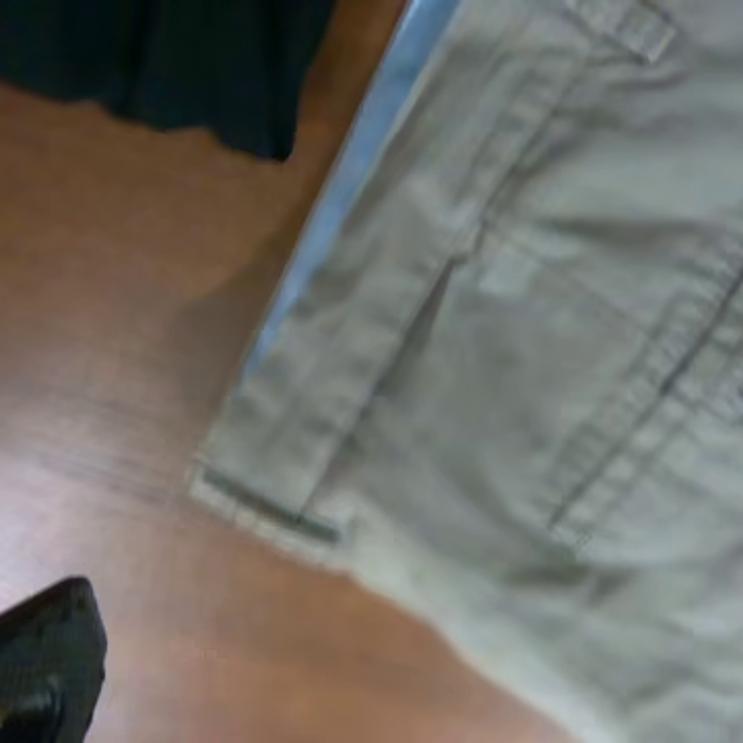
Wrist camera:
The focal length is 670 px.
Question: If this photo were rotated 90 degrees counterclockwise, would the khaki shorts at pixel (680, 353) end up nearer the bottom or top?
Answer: top

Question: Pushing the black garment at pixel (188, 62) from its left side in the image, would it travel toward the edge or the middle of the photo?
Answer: the middle

